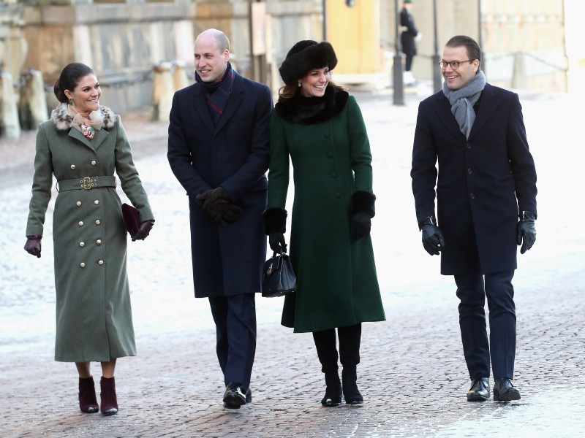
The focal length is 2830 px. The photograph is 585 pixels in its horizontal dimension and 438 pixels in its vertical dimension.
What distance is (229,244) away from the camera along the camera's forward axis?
13.8 m

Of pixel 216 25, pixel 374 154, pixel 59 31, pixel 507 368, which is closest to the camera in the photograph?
pixel 507 368

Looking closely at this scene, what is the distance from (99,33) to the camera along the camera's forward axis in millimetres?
51781

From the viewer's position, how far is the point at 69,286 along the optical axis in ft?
45.5

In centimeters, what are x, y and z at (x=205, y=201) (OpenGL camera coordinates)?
(-42, 8, -1358)

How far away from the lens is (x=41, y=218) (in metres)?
14.1

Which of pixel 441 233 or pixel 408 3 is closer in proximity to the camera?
pixel 441 233

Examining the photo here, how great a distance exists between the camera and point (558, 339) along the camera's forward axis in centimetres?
1655

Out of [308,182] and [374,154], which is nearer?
[308,182]

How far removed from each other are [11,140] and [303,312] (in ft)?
99.8

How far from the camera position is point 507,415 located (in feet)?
39.6

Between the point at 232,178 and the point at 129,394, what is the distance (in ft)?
7.76

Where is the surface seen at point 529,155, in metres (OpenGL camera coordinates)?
(1.10, 0.30, -13.15)

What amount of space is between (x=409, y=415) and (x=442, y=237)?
1.12m

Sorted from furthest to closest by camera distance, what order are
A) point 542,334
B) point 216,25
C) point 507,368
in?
1. point 216,25
2. point 542,334
3. point 507,368

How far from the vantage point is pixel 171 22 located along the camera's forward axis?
57344 millimetres

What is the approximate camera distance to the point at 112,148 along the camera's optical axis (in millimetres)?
14094

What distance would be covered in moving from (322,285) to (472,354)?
0.78 metres

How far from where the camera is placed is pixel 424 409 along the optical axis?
12766 millimetres

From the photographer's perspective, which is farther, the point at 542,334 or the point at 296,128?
the point at 542,334

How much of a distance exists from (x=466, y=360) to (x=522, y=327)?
14.7 ft

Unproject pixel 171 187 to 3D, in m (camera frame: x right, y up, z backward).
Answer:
(-1.36, 0.36, -31.83)

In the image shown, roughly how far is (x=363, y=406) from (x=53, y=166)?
2129 mm
